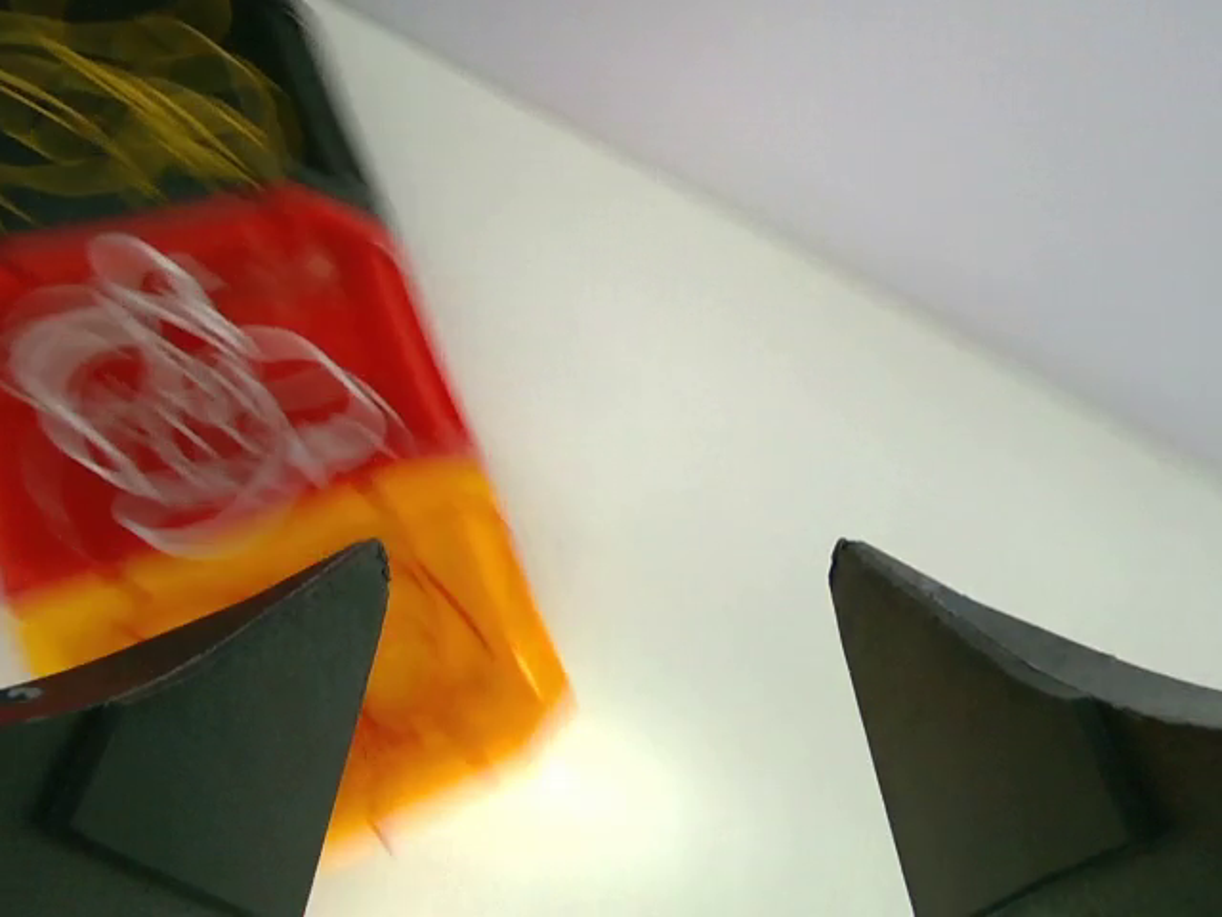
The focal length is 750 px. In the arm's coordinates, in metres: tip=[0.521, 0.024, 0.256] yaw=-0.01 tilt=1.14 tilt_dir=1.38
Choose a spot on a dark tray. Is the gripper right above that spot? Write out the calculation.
Dark tray: at (270, 33)
Spot straight below the gripper: (446, 602)
Offset right in the image ≈ -0.092 m
Offset up in the image ≈ 0.252 m
Image right, in the arm's axes = (cos(yaw), sin(yaw)) = (cos(-0.01), sin(-0.01)) = (1.000, -0.010)
Image up, in the arm's axes = (-sin(yaw), cos(yaw)) = (0.010, 1.000)
Move = offset right * image right + offset up * image up = -0.092 * (1.000, -0.010) + 0.252 * (0.010, 1.000) = (-0.089, 0.253) m
Target = tip + move = (0.521, 0.024) + (-0.089, 0.253) = (0.432, 0.277) m
Distance to move = sqrt((-0.089)^2 + 0.253^2) = 0.268 m
Lined up (within 0.02 m)? 0.268 >= 0.02, so no
